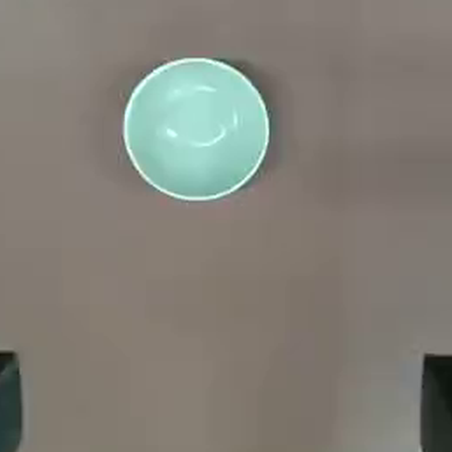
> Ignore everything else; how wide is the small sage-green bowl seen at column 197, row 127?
~12.3 centimetres
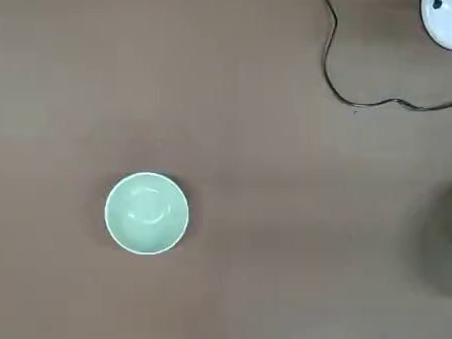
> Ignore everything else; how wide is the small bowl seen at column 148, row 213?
~12.3 centimetres
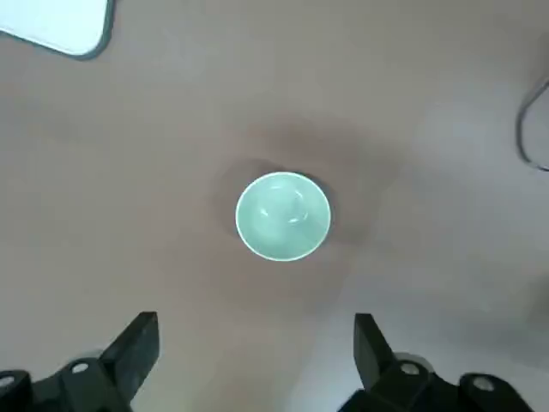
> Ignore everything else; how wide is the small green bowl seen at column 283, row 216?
~12.4 centimetres
